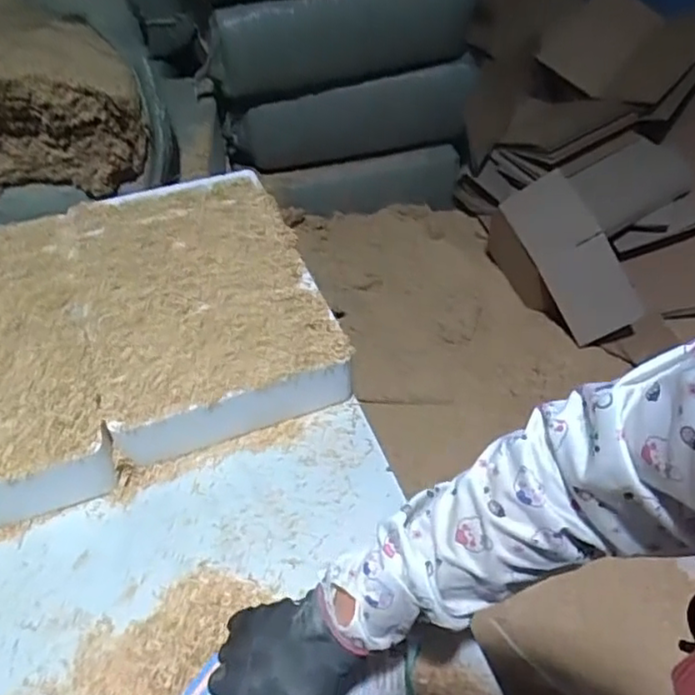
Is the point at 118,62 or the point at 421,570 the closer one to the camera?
the point at 421,570

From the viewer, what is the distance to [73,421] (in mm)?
578

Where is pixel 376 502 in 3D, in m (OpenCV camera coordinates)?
(0.027, 0.147, 0.600)

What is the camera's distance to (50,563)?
56.1cm

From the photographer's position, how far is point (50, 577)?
0.55 meters

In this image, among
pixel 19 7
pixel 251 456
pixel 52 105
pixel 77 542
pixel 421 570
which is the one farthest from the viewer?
pixel 19 7

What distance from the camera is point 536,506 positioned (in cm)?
35.6

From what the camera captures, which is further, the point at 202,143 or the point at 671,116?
the point at 671,116

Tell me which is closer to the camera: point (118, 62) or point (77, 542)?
point (77, 542)

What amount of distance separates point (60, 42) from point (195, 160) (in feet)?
1.24

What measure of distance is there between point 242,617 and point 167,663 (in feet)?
0.23

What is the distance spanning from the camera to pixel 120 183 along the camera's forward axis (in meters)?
1.48

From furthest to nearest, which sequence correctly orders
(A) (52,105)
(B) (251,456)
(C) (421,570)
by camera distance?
(A) (52,105) → (B) (251,456) → (C) (421,570)

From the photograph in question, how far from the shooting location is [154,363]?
62.6 centimetres

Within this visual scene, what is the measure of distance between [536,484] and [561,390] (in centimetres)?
145.9

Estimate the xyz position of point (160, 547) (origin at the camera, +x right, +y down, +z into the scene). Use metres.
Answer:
(-0.169, 0.182, 0.573)

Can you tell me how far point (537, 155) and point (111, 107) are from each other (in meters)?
1.21

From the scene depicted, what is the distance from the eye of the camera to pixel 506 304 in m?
1.77

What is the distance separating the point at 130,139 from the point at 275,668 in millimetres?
1278

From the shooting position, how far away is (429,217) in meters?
2.05

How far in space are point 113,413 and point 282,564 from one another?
208 mm

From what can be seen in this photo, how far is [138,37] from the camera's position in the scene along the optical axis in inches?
62.31

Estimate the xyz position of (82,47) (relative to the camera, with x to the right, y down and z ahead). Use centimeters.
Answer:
(-59.2, -66.8, 141.2)
